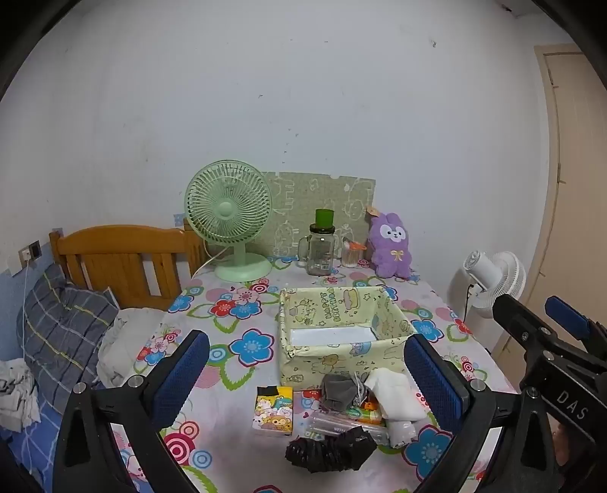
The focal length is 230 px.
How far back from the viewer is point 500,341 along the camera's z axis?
1.06m

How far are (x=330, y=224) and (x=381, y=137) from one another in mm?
356

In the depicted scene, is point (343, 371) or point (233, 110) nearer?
point (343, 371)

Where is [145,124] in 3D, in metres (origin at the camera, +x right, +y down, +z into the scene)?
(-0.565, -0.496, 0.563)

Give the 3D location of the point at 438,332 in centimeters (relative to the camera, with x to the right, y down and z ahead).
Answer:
(29.7, 15.0, 44.9)

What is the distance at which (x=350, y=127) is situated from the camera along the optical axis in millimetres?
642

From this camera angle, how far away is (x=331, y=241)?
656 millimetres

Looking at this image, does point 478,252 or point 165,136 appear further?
point 478,252

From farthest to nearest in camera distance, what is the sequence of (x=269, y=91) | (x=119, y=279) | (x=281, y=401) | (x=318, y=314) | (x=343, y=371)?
(x=119, y=279), (x=269, y=91), (x=318, y=314), (x=343, y=371), (x=281, y=401)

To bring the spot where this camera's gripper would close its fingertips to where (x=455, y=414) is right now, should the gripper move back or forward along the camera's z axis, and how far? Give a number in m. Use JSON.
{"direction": "back", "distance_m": 0.077}

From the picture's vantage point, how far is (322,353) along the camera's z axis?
0.905 ft

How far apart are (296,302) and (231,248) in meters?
0.45

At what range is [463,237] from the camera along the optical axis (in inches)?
32.25

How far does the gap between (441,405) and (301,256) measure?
71.8 cm

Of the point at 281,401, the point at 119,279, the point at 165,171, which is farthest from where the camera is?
the point at 119,279

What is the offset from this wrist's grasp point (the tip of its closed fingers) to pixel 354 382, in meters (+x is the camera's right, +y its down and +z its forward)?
(0.063, 0.119, 0.145)

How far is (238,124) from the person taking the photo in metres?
0.62

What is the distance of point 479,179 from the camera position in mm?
718

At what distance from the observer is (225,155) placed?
0.65m

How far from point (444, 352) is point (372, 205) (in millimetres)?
528

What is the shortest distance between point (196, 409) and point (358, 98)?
880 mm

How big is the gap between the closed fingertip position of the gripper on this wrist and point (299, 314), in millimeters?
301

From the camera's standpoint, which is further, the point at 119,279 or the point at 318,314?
the point at 119,279

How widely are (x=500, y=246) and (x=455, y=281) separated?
0.33 metres

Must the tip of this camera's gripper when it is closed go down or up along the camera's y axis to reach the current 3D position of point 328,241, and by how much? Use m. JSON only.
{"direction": "up", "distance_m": 0.102}

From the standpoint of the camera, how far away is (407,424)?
234 millimetres

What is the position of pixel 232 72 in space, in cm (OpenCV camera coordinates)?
(-23.5, -61.9, 53.1)
